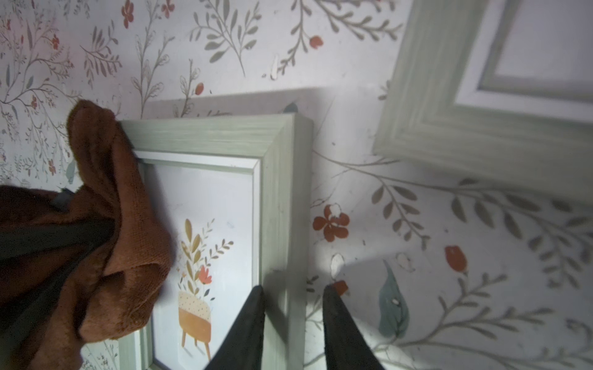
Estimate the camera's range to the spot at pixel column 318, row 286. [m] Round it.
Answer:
Measured from the camera, the spot at pixel column 318, row 286 is 0.10 m away.
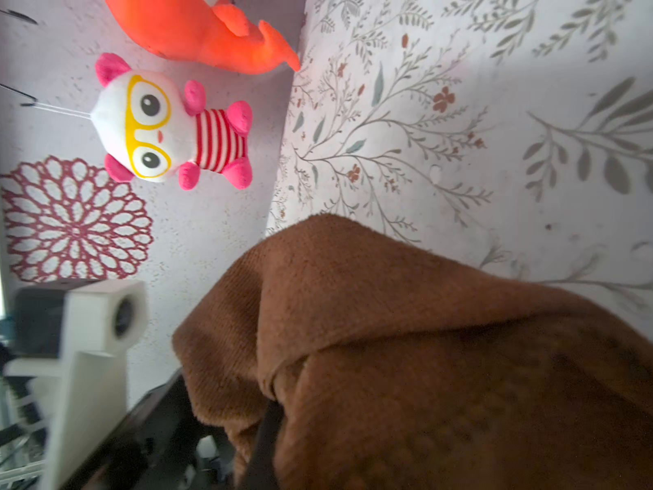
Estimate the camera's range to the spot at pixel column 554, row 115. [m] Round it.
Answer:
Measured from the camera, the spot at pixel column 554, row 115 is 0.13 m away.
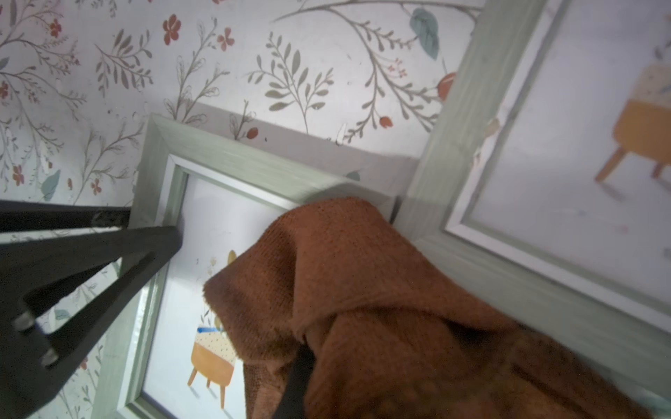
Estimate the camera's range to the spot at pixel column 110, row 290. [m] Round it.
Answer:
Measured from the camera, the spot at pixel column 110, row 290 is 0.12 m away.
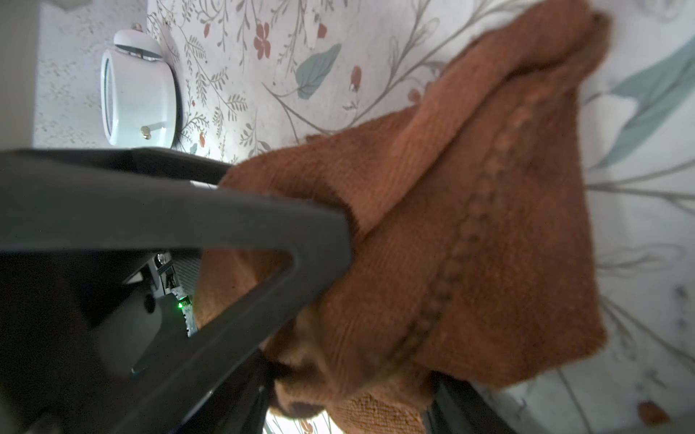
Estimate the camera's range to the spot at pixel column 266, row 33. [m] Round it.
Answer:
Measured from the camera, the spot at pixel column 266, row 33 is 0.14 m away.
